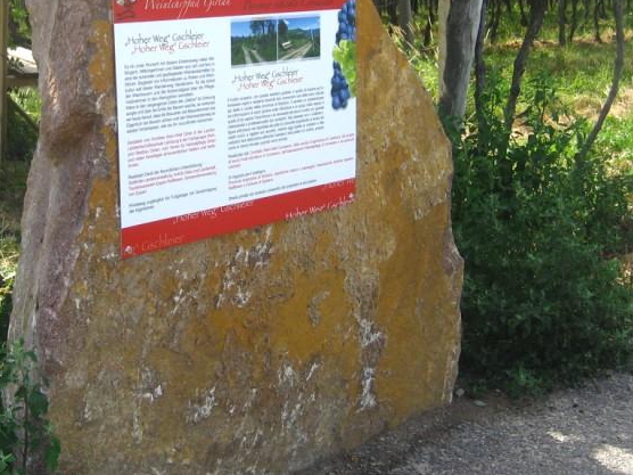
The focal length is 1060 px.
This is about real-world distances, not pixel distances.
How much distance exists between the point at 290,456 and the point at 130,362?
85 cm

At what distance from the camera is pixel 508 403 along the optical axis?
4.40 metres

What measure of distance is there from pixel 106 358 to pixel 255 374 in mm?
618

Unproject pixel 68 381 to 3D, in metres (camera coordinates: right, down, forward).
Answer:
(-0.70, 0.40, 2.96)

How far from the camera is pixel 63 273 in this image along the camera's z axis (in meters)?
2.92

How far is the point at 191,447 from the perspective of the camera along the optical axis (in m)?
3.35

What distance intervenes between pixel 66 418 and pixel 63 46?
3.43 feet

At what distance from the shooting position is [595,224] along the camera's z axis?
220 inches

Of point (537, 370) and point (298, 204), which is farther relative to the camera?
point (537, 370)

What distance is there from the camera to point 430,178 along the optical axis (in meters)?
4.07

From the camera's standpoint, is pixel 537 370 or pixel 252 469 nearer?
pixel 252 469

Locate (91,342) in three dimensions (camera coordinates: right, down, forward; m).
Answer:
(-0.64, 0.30, 3.00)

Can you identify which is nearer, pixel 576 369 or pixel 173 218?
pixel 173 218

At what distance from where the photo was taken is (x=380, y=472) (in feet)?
12.6

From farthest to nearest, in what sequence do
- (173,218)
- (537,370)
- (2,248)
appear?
1. (2,248)
2. (537,370)
3. (173,218)

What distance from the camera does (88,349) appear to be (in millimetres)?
2992

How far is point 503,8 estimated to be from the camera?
778 inches

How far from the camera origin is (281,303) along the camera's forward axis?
11.6 feet

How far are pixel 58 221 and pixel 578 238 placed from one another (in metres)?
2.62

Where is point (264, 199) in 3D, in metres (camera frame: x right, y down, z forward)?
(-0.17, -0.12, 3.43)

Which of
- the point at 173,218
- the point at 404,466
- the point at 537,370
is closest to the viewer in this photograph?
the point at 173,218

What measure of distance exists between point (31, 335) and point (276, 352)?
89 centimetres

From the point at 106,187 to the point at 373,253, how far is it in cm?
124
